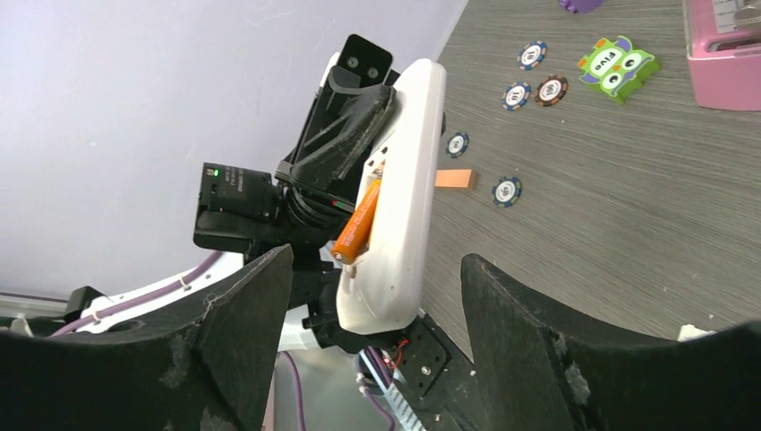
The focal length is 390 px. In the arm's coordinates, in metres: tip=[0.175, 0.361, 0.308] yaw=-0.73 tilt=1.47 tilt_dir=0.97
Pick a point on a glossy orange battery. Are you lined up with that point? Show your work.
Glossy orange battery: at (350, 244)
Spot straight below the gripper: (376, 261)
Gap right in the image ~ -0.015 m
Gap up in the image ~ 0.012 m
Image right, in the arm's axes = (cos(yaw), sin(yaw)) = (cos(-0.73), sin(-0.73)) = (0.745, -0.667)
Image up, in the arm's axes = (-sin(yaw), cos(yaw)) = (0.667, 0.745)
Move = gap right * image right + gap up * image up = -0.015 * (0.745, -0.667) + 0.012 * (0.667, 0.745) = (-0.003, 0.019) m
New position = tip + move = (0.175, 0.361) + (-0.003, 0.019) = (0.172, 0.380) m
Distance to move = sqrt((-0.003)**2 + 0.019**2) = 0.019 m
Lined up (within 0.02 m)? 0.019 < 0.02, so yes
